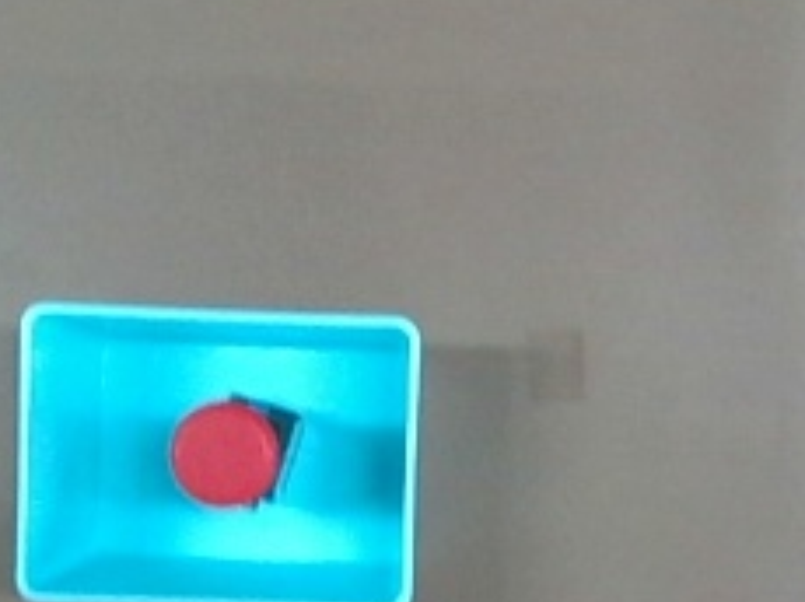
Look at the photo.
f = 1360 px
camera to the box at [71, 460] distance pls
a) 53.0 cm
b) 31.7 cm
c) 88.8 cm
d) 18.9 cm
a
the button at [225, 460], width
a) 1.4 cm
b) 6.3 cm
c) 3.8 cm
d) 2.3 cm
c
Please compute the straight-line distance between the box at [71, 460] and the button at [225, 460].
a) 18.9 cm
b) 87.0 cm
c) 8.8 cm
d) 40.5 cm
c
